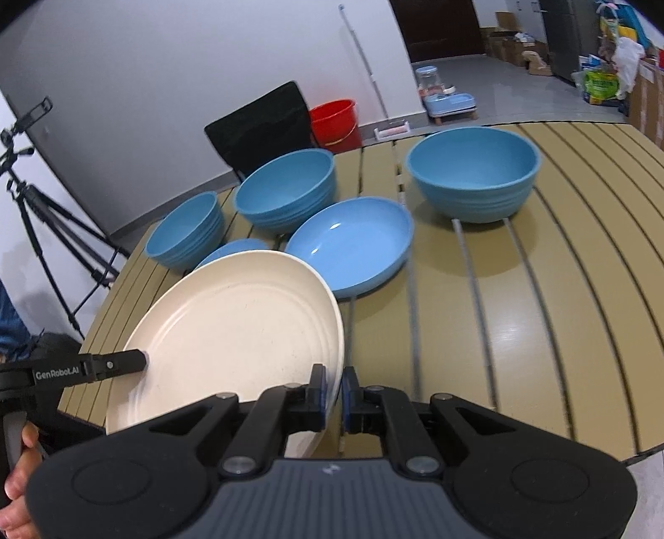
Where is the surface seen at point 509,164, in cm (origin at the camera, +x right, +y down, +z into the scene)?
(20.7, -12.9, 31.0)

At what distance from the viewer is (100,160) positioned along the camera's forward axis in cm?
190.6

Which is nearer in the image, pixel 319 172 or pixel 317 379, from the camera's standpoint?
pixel 317 379

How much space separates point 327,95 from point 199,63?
2.637ft

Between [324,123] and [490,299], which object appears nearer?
[490,299]

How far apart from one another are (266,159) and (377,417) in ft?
3.592

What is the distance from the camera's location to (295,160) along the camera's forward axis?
0.451 m

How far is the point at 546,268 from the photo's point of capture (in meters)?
0.245

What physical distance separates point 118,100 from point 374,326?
7.719ft

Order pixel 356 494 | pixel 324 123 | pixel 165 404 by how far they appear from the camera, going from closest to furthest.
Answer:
pixel 356 494
pixel 165 404
pixel 324 123

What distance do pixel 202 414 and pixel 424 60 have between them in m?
4.108

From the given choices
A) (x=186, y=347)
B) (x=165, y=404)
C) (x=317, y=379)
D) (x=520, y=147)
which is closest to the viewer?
(x=317, y=379)

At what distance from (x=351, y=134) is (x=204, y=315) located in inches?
60.41

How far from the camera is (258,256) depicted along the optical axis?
0.670ft

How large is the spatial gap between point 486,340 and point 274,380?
0.173 metres

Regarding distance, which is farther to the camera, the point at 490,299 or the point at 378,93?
the point at 378,93

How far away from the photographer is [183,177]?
6.818ft

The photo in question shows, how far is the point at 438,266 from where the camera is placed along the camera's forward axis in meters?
0.296

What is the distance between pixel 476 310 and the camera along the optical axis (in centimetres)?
24.8

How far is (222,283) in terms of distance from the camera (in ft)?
0.713

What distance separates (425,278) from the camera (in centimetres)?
29.1

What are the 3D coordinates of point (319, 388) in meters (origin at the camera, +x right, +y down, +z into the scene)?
(-0.004, 0.040, 0.101)

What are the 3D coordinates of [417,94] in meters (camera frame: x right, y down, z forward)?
(0.469, -0.996, 1.515)
